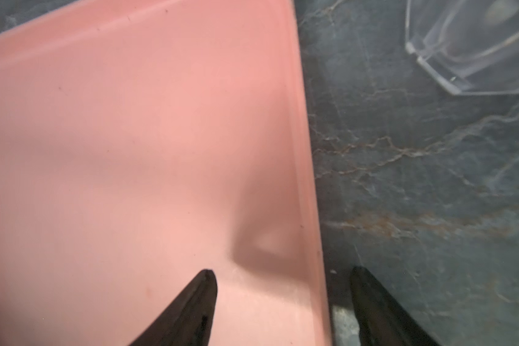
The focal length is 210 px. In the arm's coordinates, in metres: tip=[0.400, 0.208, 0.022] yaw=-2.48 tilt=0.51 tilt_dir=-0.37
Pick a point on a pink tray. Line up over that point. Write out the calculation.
Pink tray: at (155, 172)
Spot straight below the gripper: (283, 270)
Error right in the image ≈ -0.073 m
Error up in the image ≈ 0.044 m
Image right, in the arm's axes = (cos(yaw), sin(yaw)) = (cos(-2.48), sin(-2.48)) = (-0.789, -0.614)
Image up, in the arm's axes = (-sin(yaw), cos(yaw)) = (0.614, -0.789)
Move = error right * image right + error up * image up = -0.073 * (-0.789, -0.614) + 0.044 * (0.614, -0.789) = (0.085, 0.010) m
Goal = tip + move = (0.400, 0.208) + (0.085, 0.010) = (0.485, 0.218) m
Length of the move = sqrt(0.085^2 + 0.010^2) = 0.086 m
Lined up to begin with (within 0.02 m)? 0.086 >= 0.02, so no
